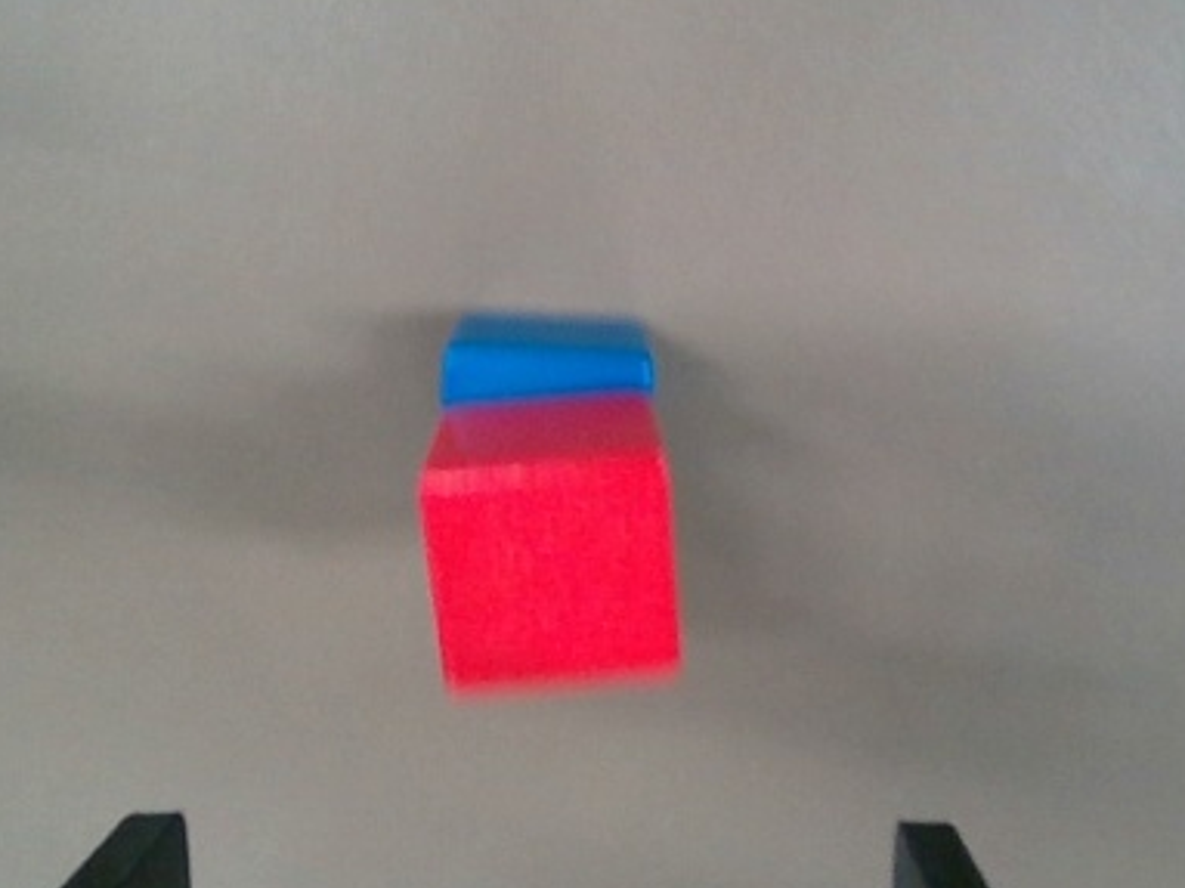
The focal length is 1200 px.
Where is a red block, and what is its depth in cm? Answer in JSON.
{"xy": [546, 496], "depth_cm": 22.9}
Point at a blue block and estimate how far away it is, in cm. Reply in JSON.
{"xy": [505, 357], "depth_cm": 27.8}
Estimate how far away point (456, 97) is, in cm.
30.5
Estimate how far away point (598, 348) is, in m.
0.28
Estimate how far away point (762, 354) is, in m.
0.33
